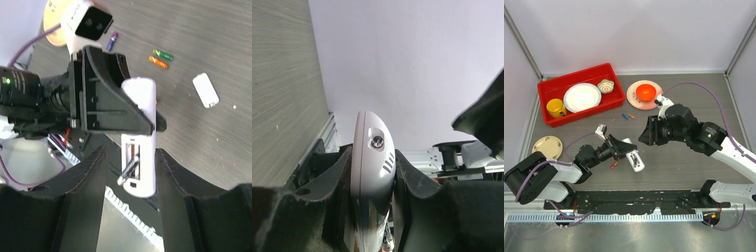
What is the distance between the camera and the point at (84,207)?
A: 4.0 cm B: 8.0 cm

B

The remote control seen at (147,163) and the point at (211,37): which is further from the camera?
A: the point at (211,37) B: the remote control seen at (147,163)

A

Guess how far the point at (26,58) is from the lens.
A: 67.4 cm B: 44.9 cm

A

Along the viewing direction, how far away is the point at (10,98)?
A: 7.9 cm B: 25.3 cm C: 14.1 cm

B

